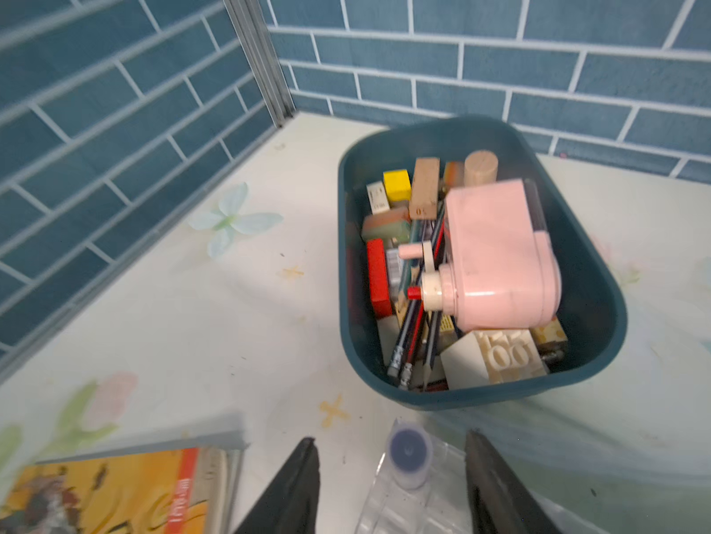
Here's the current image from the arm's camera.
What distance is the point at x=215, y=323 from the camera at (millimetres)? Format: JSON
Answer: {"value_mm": 274}
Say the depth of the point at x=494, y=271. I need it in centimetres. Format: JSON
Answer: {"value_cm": 16.6}
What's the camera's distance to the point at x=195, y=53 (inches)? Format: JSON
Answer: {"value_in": 16.6}
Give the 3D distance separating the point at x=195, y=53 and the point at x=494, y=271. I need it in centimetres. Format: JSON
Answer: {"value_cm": 46.3}
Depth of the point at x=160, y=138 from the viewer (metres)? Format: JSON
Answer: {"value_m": 0.415}
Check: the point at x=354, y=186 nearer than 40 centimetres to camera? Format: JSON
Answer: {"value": true}
